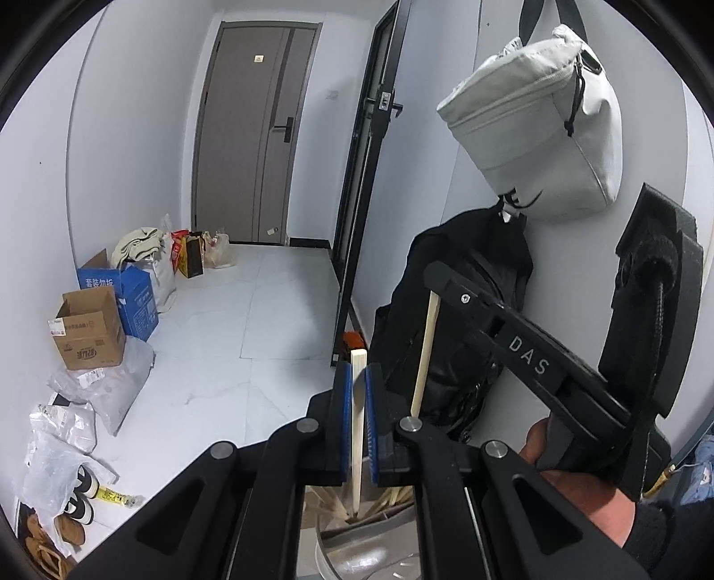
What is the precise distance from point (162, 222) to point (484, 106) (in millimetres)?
2063

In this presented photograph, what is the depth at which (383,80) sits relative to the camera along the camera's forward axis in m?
0.599

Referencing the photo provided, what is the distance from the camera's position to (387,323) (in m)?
0.528

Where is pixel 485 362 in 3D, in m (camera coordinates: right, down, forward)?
(0.177, 0.079, 0.343)

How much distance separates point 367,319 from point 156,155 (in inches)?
66.82

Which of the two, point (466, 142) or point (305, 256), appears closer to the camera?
point (466, 142)

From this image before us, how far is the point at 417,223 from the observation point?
794 mm

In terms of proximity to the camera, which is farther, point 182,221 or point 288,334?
point 182,221

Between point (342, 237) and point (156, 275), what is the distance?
4.604 feet

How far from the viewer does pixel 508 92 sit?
0.164m

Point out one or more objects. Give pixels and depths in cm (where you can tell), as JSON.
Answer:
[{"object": "grey bag", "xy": [536, 125], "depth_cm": 17.8}, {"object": "metal holder", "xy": [357, 549]}, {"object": "pale wooden chopstick", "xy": [357, 428]}, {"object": "black jacket", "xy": [451, 312]}]

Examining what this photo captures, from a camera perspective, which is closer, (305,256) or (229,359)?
(229,359)

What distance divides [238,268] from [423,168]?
1.449 m

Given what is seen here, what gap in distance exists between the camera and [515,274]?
33.7 centimetres

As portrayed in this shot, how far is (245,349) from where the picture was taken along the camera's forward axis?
1112 millimetres

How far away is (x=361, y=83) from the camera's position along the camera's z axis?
5.585 feet

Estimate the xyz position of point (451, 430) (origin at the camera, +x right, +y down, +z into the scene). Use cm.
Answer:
(16.6, 22.1, 42.4)

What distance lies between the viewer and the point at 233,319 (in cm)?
126.6
